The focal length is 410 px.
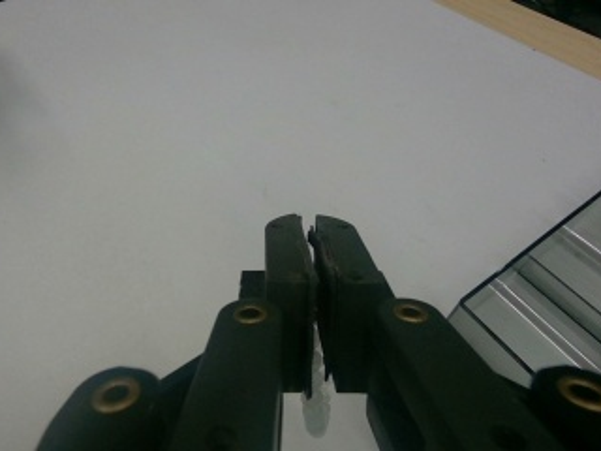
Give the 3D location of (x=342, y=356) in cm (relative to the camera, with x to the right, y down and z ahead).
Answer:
(0.8, 2.5, 7.9)

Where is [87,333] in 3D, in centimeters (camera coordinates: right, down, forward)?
(-11.5, 5.8, 21.2)

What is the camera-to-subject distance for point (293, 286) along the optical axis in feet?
0.257

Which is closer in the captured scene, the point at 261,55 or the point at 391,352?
the point at 391,352

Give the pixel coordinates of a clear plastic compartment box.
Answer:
[588, 273]

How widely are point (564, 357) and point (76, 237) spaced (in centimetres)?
28.2

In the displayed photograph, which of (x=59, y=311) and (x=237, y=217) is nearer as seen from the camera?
(x=59, y=311)

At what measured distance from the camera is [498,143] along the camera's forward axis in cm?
30.6

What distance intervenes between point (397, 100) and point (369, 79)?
0.033 metres

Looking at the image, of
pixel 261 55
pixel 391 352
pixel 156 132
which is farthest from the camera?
pixel 261 55

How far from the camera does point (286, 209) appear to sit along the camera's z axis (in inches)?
10.44

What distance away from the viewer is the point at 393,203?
271 mm

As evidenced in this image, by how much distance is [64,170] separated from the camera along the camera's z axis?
0.917ft

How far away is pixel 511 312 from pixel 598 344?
1.61 inches

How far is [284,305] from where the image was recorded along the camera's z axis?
79 millimetres

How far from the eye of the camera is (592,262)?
0.247 m

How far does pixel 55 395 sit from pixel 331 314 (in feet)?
0.604

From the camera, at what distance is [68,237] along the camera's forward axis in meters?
0.247
